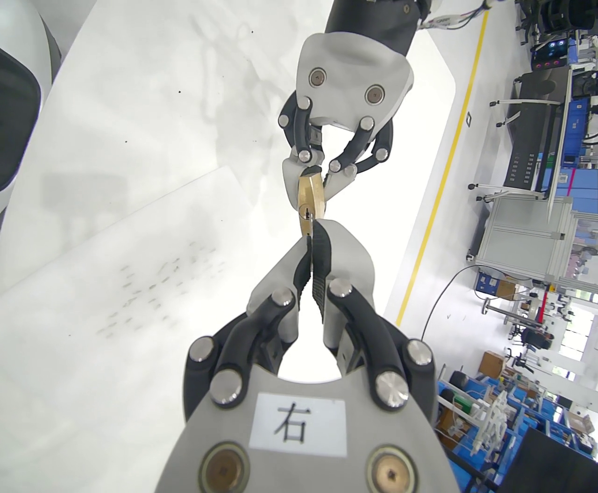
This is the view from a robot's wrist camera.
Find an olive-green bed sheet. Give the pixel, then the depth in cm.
not in the image
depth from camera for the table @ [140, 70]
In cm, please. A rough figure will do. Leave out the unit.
20
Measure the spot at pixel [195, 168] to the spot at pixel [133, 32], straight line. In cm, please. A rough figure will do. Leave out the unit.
14
